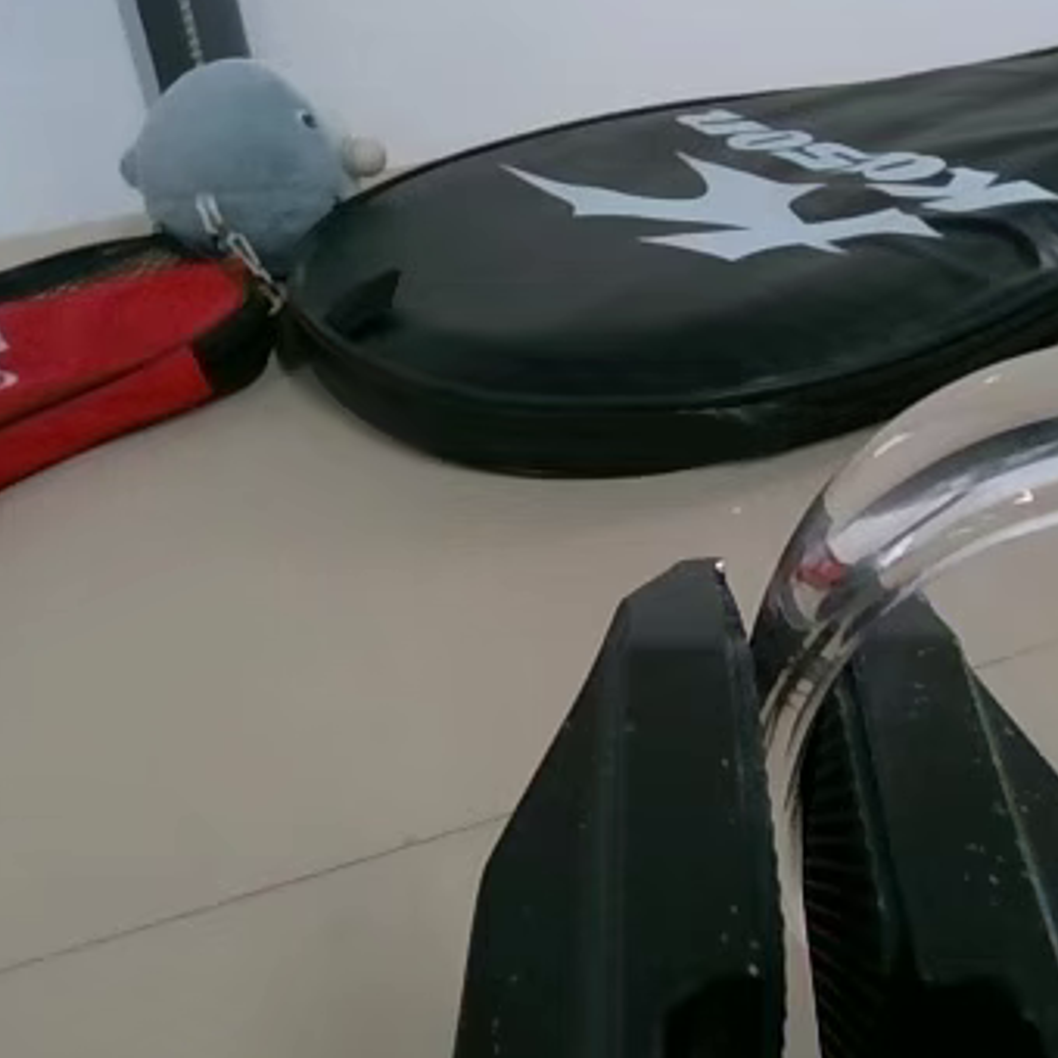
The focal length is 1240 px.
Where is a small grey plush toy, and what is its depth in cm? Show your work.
Pixel: (228, 135)
Opposite edges: (164, 94), (302, 232)
Span in the image = √((302 - 164)² + (232 - 94)²) = 195 px
Physical span ≈ 6.8 cm
Distance from the camera = focal length × physical span / span in the image = 1240 × 6.8 / 195 = 43.2 cm
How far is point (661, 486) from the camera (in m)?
0.302
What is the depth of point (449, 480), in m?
0.312
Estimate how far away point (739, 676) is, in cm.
7.1
